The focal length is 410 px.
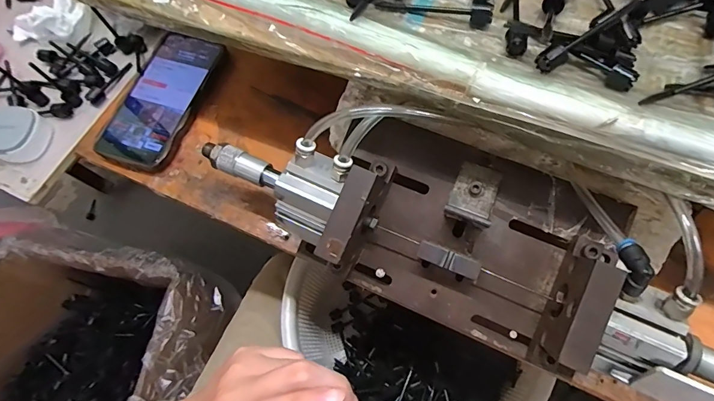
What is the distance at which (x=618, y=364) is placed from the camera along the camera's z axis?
0.269m

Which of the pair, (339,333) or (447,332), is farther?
(339,333)

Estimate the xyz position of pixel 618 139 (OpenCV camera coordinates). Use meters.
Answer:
(0.164, -0.038, 0.243)

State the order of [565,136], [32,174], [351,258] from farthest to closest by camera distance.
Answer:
[32,174], [351,258], [565,136]

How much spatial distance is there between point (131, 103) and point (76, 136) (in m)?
0.081

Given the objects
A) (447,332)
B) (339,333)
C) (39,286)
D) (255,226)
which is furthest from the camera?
(39,286)

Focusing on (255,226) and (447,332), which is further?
(447,332)

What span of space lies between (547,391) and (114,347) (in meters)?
0.740

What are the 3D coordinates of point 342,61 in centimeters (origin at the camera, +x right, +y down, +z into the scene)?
(-1.0, -9.9, 29.0)

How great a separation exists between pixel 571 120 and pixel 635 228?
147mm

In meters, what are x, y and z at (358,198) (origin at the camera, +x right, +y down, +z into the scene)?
(0.002, -0.002, 0.286)

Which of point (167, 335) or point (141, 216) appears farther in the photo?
point (141, 216)

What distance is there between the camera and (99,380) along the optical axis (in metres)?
0.733

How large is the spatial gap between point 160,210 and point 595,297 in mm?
1343

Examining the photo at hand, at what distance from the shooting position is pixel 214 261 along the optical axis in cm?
153.4

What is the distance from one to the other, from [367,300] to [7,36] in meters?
0.562

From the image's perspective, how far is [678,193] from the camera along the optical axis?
0.245 metres

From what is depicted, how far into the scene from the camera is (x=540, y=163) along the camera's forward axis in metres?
0.341

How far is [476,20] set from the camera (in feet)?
0.953

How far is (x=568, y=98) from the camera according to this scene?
24.6 cm

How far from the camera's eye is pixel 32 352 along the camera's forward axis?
0.767 meters

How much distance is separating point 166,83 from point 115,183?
930 millimetres

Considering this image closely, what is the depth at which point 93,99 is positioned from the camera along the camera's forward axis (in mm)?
467
